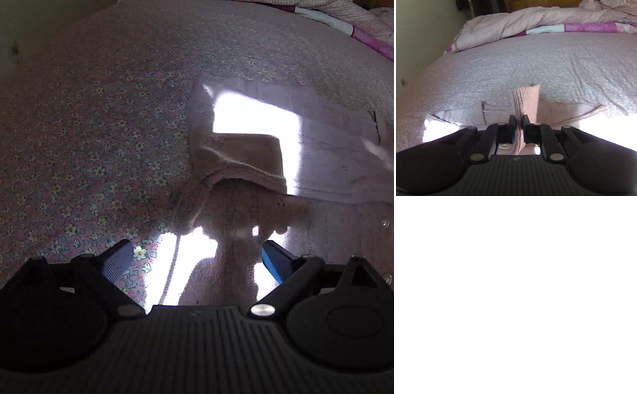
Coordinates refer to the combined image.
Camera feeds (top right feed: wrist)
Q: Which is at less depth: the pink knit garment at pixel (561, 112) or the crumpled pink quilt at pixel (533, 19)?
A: the pink knit garment
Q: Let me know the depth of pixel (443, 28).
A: 82.6 in
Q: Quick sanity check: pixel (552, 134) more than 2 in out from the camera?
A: yes
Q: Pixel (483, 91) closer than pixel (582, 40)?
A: yes
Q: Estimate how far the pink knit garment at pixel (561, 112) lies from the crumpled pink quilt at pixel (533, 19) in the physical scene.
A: 32.6 in
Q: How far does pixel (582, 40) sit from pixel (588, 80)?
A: 15.6 in
